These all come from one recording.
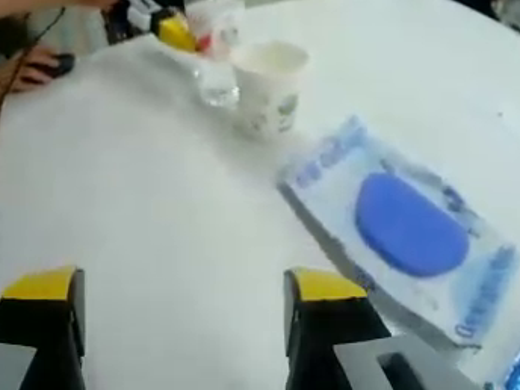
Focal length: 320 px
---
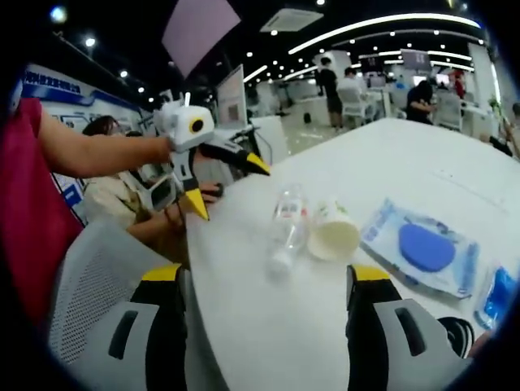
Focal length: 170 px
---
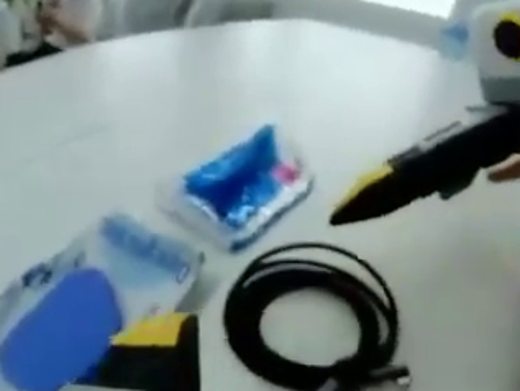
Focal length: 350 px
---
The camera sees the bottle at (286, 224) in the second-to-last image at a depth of 24.5 cm.
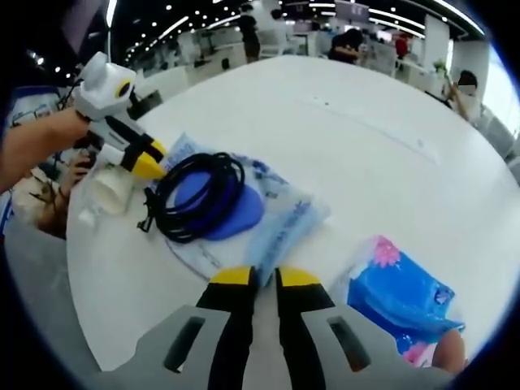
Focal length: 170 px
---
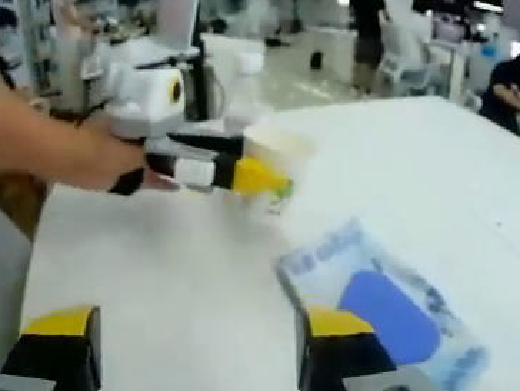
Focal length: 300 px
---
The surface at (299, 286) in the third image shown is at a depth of 24.2 cm.
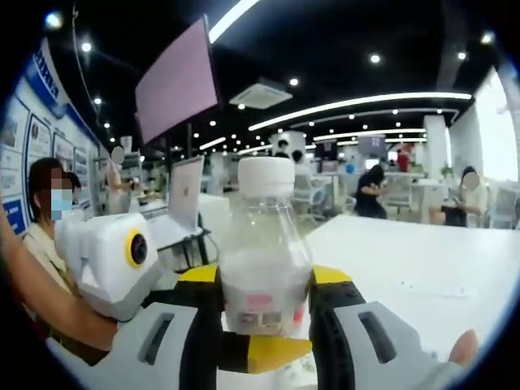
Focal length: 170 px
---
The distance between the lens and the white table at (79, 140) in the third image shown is 41.6 cm.
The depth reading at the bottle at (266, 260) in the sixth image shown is 8.4 cm.
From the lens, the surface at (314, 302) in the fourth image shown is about 6.5 cm away.
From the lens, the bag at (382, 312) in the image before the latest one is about 23.8 cm away.
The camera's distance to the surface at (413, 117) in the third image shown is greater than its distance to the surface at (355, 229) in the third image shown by 25.7 cm.
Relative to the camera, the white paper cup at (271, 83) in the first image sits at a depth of 25.3 cm.
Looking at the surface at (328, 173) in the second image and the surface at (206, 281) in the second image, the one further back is the surface at (328, 173) in the second image.
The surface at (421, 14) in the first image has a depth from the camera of 62.3 cm.
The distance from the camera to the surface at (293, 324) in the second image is 15.6 cm.
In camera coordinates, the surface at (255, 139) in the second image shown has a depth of 81.5 cm.
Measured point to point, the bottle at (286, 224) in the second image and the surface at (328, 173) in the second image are 25.5 cm apart.
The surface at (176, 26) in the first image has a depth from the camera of 28.9 cm.
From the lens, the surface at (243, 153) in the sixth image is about 518.3 cm away.
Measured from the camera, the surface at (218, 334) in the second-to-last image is 22.9 cm away.
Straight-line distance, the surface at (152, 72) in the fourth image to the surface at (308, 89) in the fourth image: 510.4 cm.
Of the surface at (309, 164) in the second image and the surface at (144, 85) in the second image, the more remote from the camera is the surface at (144, 85) in the second image.
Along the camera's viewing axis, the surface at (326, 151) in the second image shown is 57.0 cm out.
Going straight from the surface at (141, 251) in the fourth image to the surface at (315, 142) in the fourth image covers 25.8 cm.
